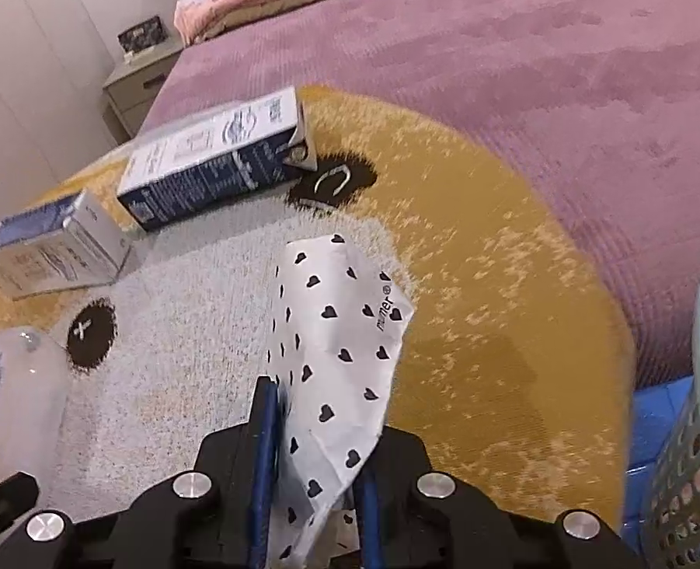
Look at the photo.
The depth at the surface at x=1, y=485 is 15.1 cm.
Measured from the camera, the surface at x=41, y=66 is 150.2 cm away.
In this image, the depth of the surface at x=441, y=212 is roughly 24.1 cm.
The distance from the camera to the surface at x=364, y=525 is 7.5 cm.
The picture puts the surface at x=29, y=33 at a depth of 142.9 cm.
